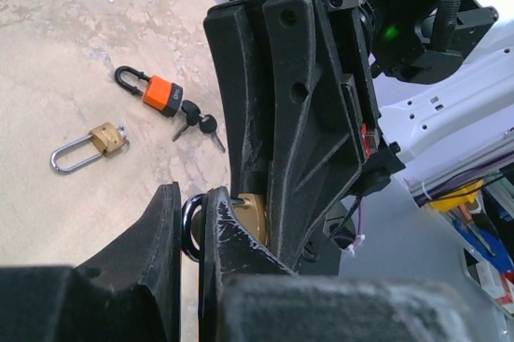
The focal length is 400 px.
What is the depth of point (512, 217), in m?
1.22
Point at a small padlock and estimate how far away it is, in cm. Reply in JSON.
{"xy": [161, 95], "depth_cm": 47.9}
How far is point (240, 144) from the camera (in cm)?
18.9
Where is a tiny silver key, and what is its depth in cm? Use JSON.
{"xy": [208, 123], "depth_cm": 51.8}
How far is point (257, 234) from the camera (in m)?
0.17
